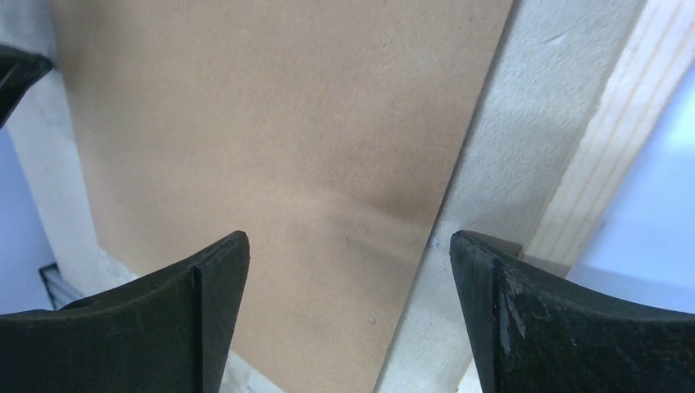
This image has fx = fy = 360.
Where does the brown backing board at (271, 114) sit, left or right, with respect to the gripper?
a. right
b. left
b.
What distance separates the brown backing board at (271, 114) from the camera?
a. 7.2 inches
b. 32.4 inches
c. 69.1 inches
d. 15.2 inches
a.
